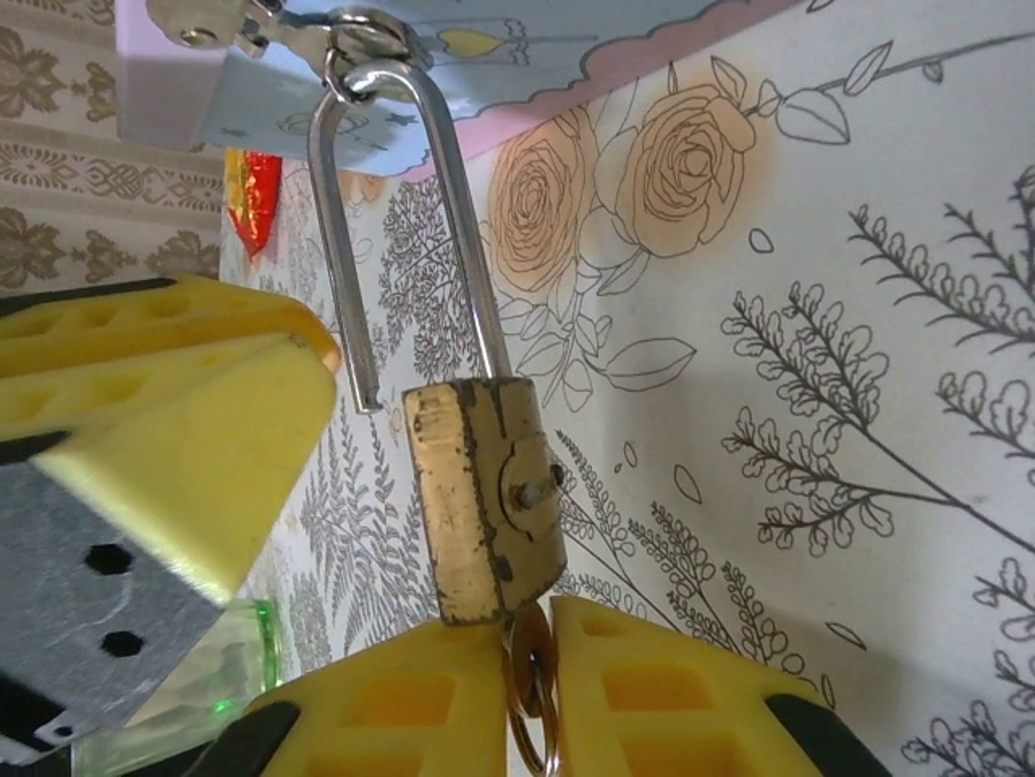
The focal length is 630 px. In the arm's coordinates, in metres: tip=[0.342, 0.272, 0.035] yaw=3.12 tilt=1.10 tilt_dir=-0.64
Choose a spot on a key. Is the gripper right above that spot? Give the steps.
Key: pixel (531, 693)
Where the gripper would land: (640, 608)
Offset right in the image ≈ 0.011 m, after correcting for the viewing angle (in raw pixels, the point is left of the landing spot)
Offset up in the image ≈ -0.005 m
Image right, in the arm's axes = (cos(yaw), sin(yaw)) = (cos(3.12), sin(3.12)) = (-1.000, 0.022)
Image up, in the arm's axes = (-sin(yaw), cos(yaw)) = (-0.022, -1.000)
Move = offset right × image right + offset up × image up = 0.011 × (-1.000, 0.022) + (-0.005) × (-0.022, -1.000) = (-0.011, 0.005) m
Target = tip + move = (0.342, 0.272) + (-0.011, 0.005) = (0.331, 0.277) m
Distance to move = √((-0.011)² + 0.005²) = 0.012 m
Lined up (within 0.02 m)? 0.012 < 0.02, so yes
